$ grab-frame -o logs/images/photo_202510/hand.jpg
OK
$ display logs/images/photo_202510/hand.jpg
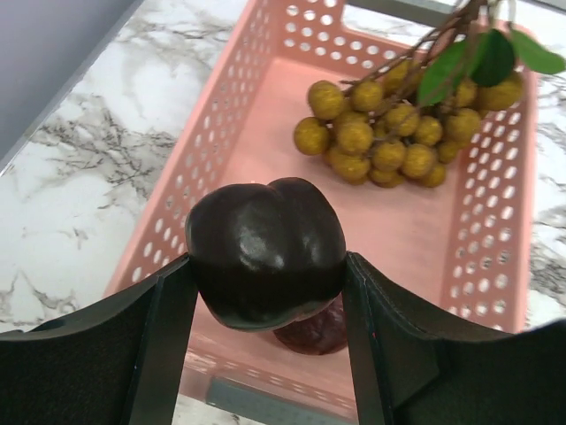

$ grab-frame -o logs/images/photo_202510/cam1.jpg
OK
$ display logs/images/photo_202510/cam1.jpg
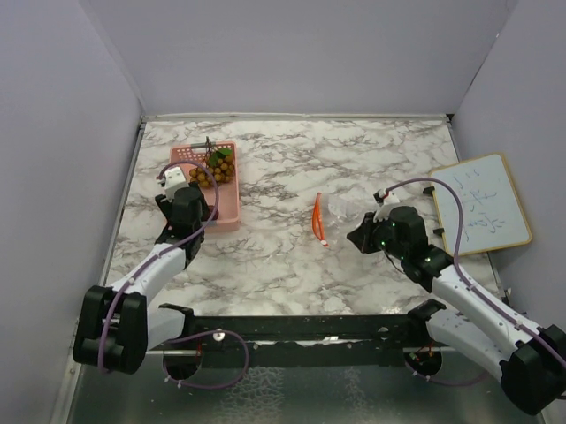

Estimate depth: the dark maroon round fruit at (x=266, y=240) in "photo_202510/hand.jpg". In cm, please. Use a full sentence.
From where the picture was taken, the dark maroon round fruit at (x=266, y=240) in "photo_202510/hand.jpg" is about 11.7 cm away.
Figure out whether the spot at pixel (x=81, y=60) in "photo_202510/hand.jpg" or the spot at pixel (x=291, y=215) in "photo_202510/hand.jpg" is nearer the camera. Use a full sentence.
Of the spot at pixel (x=291, y=215) in "photo_202510/hand.jpg" and the spot at pixel (x=81, y=60) in "photo_202510/hand.jpg", the one in front from the camera's view is the spot at pixel (x=291, y=215) in "photo_202510/hand.jpg".
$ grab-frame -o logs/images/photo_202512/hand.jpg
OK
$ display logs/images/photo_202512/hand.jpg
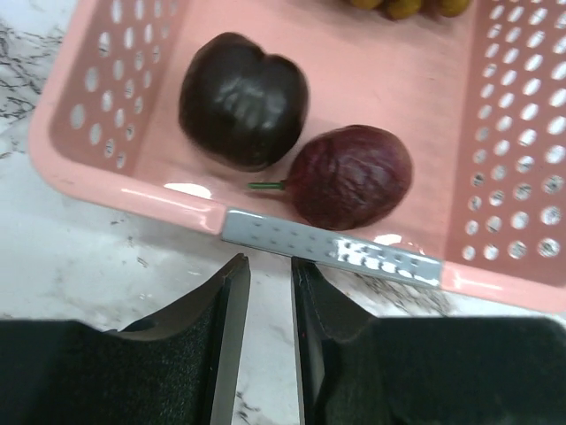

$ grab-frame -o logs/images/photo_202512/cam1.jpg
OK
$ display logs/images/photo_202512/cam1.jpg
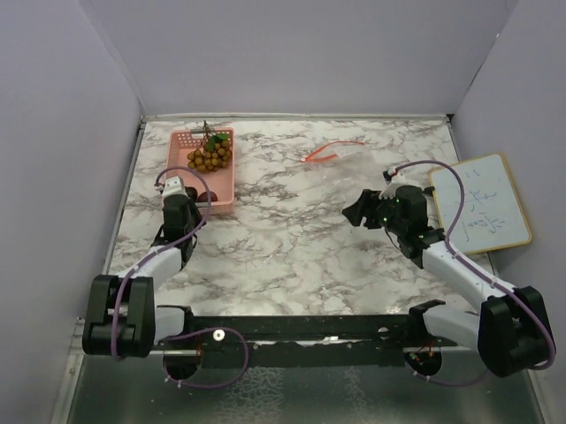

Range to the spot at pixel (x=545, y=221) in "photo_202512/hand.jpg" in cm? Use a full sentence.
Seen from the camera, the spot at pixel (x=545, y=221) in "photo_202512/hand.jpg" lies at a depth of 16.2 cm.
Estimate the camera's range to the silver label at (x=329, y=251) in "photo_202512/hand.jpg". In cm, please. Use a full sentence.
From the lens, the silver label at (x=329, y=251) in "photo_202512/hand.jpg" is about 11.2 cm away.
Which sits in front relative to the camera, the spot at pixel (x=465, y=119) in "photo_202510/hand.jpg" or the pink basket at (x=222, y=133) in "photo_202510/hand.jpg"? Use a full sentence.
For the spot at pixel (x=465, y=119) in "photo_202510/hand.jpg" versus the pink basket at (x=222, y=133) in "photo_202510/hand.jpg", closer to the camera is the spot at pixel (x=465, y=119) in "photo_202510/hand.jpg".
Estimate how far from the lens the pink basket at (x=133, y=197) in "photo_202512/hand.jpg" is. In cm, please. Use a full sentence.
Along the camera's viewing axis, the pink basket at (x=133, y=197) in "photo_202512/hand.jpg" is 10.9 cm out.
